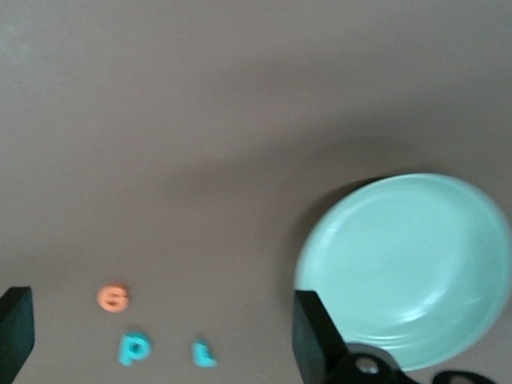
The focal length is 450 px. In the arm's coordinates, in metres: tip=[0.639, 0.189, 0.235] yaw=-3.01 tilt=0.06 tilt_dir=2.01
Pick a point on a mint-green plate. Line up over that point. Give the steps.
Mint-green plate: pixel (409, 262)
Spot straight below the gripper: (176, 158)
Error right in the picture ≈ 0.220 m
Error up in the picture ≈ -0.105 m
Picture right, in the arm's axes = (cos(yaw), sin(yaw)) = (cos(-3.01), sin(-3.01)) = (-0.991, -0.131)
Picture up, in the arm's axes = (-sin(yaw), cos(yaw)) = (0.131, -0.991)
Move = error right * picture right + error up * picture up = 0.220 * (-0.991, -0.131) + (-0.105) * (0.131, -0.991) = (-0.232, 0.075) m
Goal = tip + move = (0.639, 0.189) + (-0.232, 0.075) = (0.407, 0.264) m
Distance to move = sqrt((-0.232)^2 + 0.075^2) = 0.244 m
Lined up before moving (within 0.02 m)? 0.244 >= 0.02, so no
